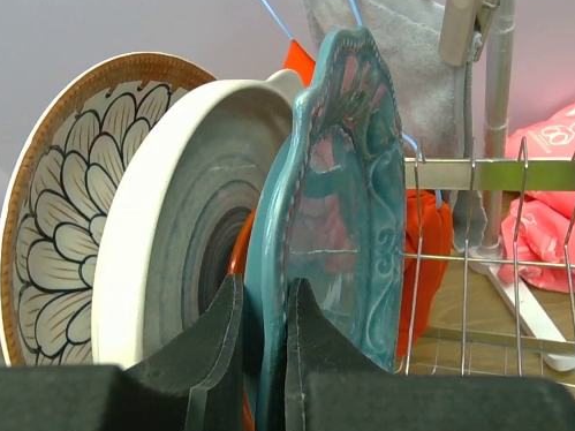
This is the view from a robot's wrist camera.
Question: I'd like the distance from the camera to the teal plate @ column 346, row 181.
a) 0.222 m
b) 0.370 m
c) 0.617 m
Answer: a

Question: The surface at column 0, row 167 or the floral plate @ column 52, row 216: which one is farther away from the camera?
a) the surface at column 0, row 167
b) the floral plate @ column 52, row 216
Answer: a

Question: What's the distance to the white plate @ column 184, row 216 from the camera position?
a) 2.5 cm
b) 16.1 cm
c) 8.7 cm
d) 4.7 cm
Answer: b

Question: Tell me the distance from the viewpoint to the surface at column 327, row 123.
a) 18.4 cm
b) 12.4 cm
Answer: a

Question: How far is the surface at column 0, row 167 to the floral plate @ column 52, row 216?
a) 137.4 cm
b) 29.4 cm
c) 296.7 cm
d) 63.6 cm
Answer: d

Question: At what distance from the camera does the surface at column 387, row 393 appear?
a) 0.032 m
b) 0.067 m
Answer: a

